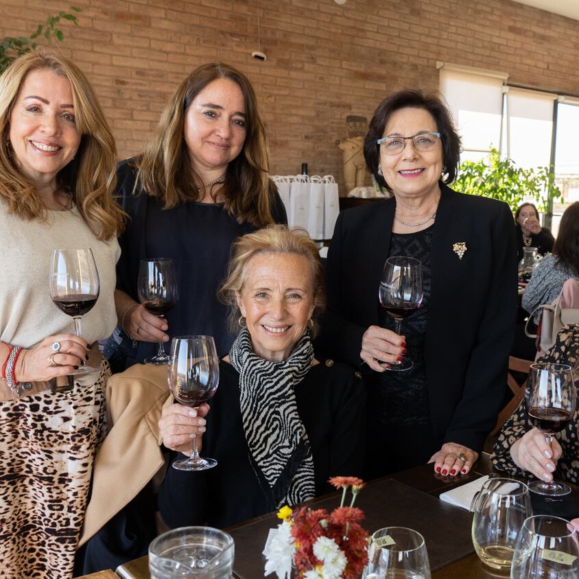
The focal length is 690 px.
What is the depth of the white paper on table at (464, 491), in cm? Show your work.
Edge pixels: (438, 498), (489, 477)
Actual size ≈ 11.7 cm
Size in pixels = sqrt((489 - 438)^2 + (498 - 477)^2) = 55 px
Distance = focal length * actual size / size in pixels = 690 * 11.7 / 55 = 146.8 cm
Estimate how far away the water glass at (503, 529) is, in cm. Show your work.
Edge pixels: (515, 479), (481, 562)
Actual size ≈ 15.4 cm
Size in pixels = sqrt((515 - 481)^2 + (562 - 479)^2) = 90 px
Distance = focal length * actual size / size in pixels = 690 * 15.4 / 90 = 118.1 cm
